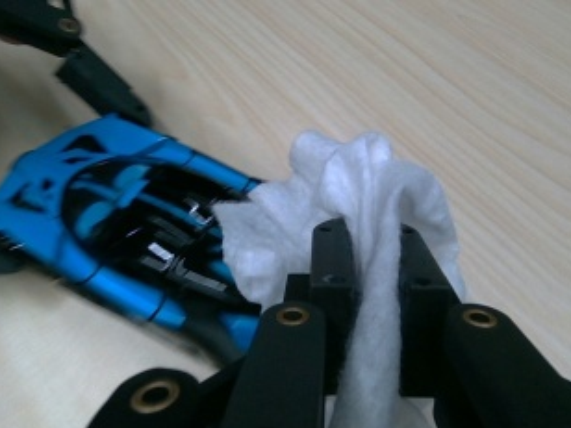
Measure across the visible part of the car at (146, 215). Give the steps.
Real size ≈ 6.4 cm
Edge pixels: (103, 305), (181, 145)
Size in the image = sqrt((181 - 103)^2 + (305 - 145)^2) = 178 px
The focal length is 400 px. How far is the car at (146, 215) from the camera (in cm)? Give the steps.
Distance = focal length * real size / size in the image = 400 * 6.4 / 178 = 14.4 cm
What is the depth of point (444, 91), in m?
0.217
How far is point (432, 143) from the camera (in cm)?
19.8
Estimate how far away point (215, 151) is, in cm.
18.6
